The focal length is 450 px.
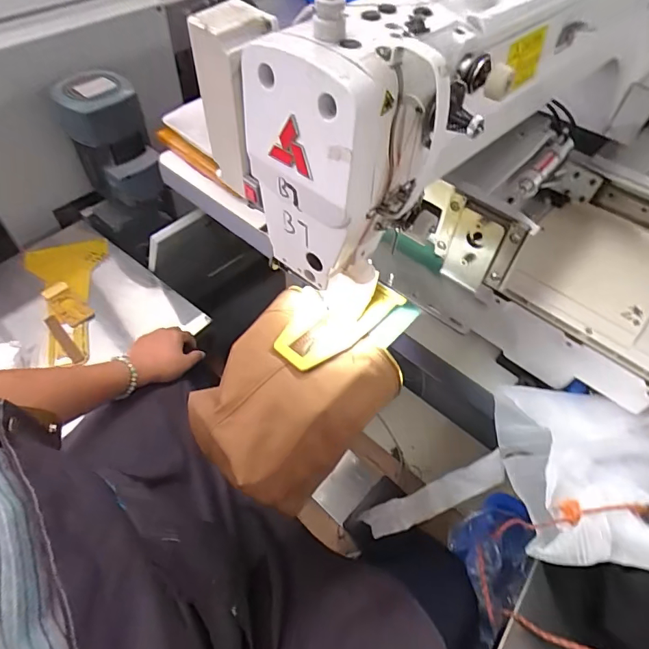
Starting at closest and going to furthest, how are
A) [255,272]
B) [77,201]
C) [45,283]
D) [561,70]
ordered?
1. [561,70]
2. [45,283]
3. [77,201]
4. [255,272]

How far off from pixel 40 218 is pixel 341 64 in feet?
3.65

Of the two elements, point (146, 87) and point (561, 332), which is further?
point (146, 87)

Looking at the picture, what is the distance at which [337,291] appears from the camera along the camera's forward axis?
0.43 meters

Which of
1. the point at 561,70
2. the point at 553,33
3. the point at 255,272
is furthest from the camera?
the point at 255,272

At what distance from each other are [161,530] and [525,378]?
462mm

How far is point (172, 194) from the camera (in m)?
1.23

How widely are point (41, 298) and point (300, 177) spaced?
33.05 inches

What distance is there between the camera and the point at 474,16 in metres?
0.31

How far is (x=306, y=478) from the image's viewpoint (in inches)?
18.78

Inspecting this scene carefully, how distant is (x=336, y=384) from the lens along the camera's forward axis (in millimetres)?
415

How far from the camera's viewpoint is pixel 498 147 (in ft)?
1.48

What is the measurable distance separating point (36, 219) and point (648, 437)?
1.27 metres

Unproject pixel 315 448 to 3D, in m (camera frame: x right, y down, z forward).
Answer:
(-0.009, 0.124, 0.448)

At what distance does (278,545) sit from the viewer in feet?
2.07

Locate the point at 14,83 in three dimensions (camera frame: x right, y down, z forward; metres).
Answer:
(-0.597, -0.464, 0.866)

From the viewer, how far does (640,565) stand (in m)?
0.43

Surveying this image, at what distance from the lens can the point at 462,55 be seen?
0.28 m

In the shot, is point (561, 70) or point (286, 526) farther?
point (286, 526)

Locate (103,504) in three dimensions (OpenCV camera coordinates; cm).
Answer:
(-14.9, 12.1, 30.3)

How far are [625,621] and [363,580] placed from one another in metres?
0.27

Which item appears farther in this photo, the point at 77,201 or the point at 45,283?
the point at 77,201

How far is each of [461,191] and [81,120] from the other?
2.634 feet
